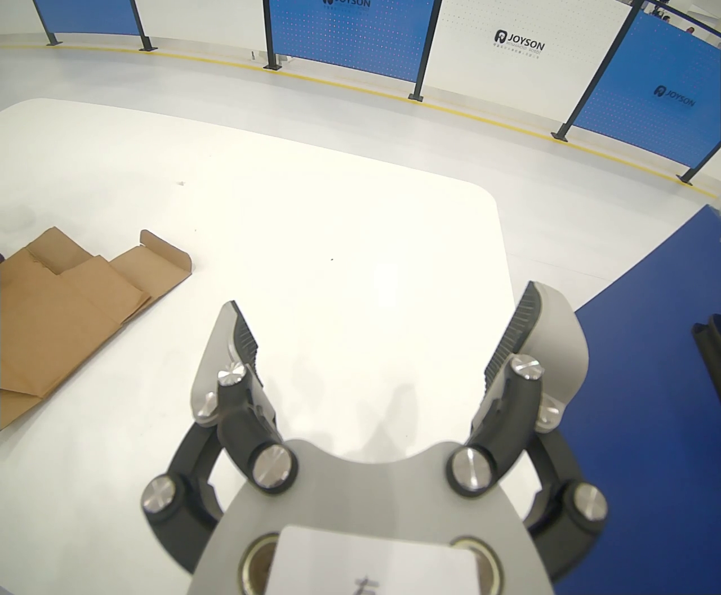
Question: what depth is the table at (337, 226) at
[mm]
Answer: 363 mm.

Question: What depth would a depth sensor at the camera report for pixel (194, 44)? [mm]
Answer: 2643 mm.

Question: Which is farther out, pixel (444, 343) or pixel (344, 563)?
Answer: Pixel (444, 343).

